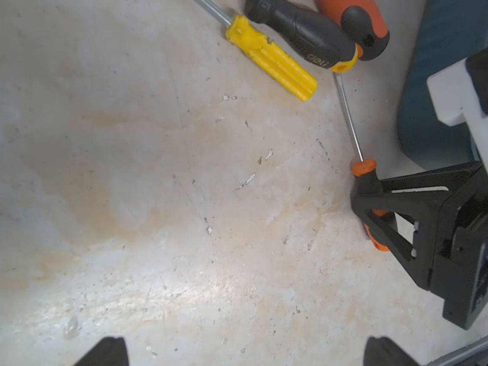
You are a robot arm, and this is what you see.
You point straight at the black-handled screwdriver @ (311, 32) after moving 5cm to the right and 8cm up.
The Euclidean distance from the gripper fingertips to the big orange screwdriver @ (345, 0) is 20cm.
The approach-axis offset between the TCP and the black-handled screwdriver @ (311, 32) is 14cm.
